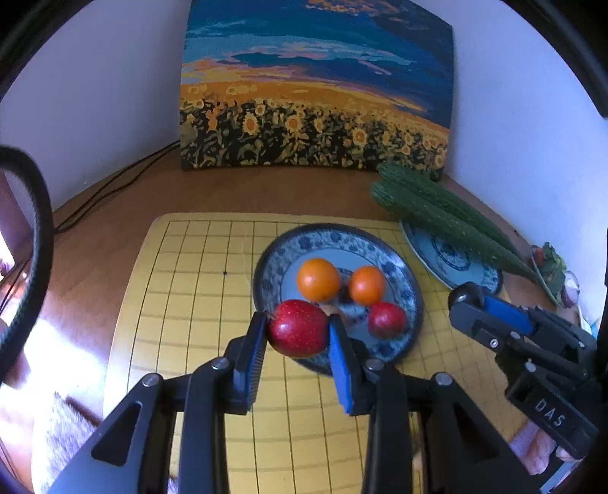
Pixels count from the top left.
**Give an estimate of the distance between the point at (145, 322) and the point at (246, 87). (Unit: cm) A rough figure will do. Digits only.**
31

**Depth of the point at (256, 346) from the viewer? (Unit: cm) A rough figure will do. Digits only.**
9

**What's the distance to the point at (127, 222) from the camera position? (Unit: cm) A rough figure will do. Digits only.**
22

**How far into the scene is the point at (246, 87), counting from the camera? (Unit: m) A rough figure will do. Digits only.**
0.25

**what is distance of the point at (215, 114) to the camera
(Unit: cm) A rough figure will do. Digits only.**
26

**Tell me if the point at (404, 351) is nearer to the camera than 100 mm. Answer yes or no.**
no

